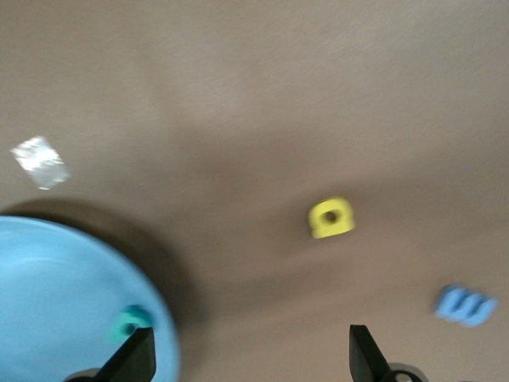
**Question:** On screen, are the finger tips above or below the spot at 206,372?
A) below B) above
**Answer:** B

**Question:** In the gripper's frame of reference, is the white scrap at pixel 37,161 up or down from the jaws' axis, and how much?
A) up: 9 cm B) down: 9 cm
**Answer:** A

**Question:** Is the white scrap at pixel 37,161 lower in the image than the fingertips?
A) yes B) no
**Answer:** B

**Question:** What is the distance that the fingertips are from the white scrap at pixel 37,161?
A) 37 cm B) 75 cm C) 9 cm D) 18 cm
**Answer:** D

